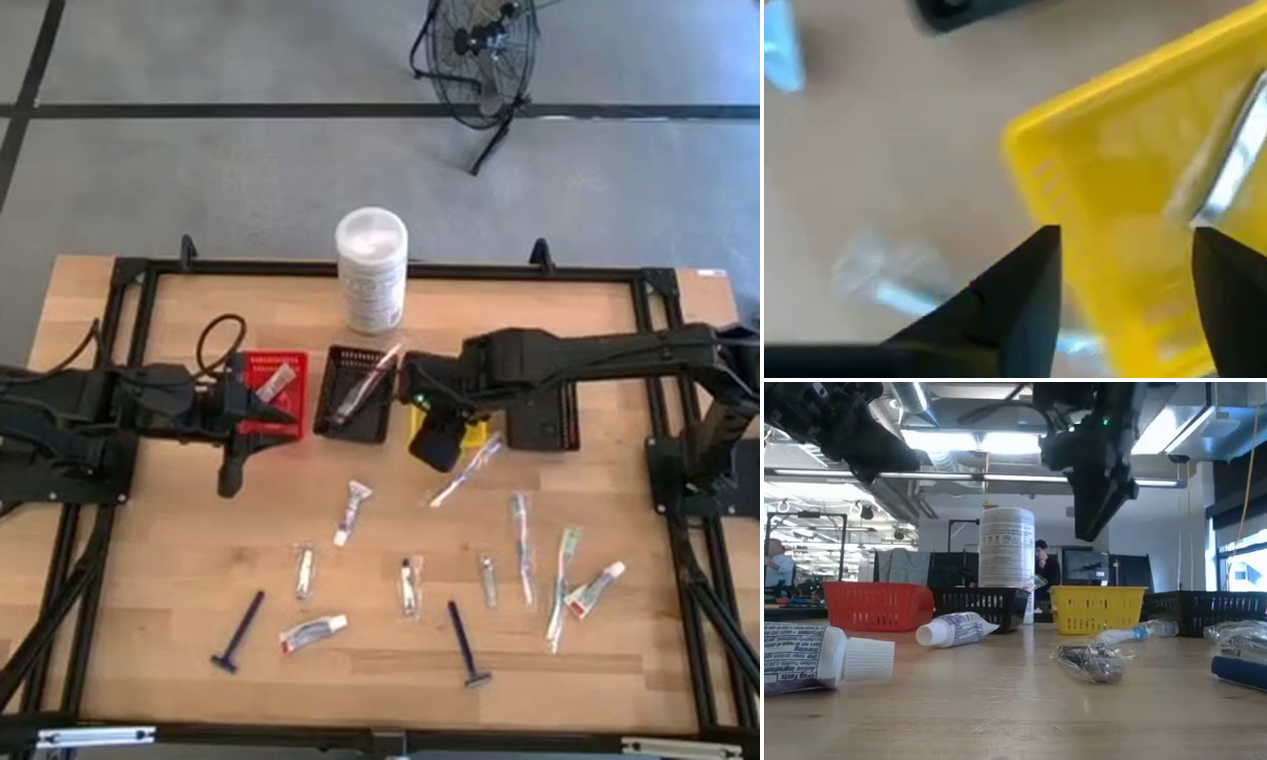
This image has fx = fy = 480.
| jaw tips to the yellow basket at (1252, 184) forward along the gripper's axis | 11.3cm |
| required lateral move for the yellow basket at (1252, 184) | right |
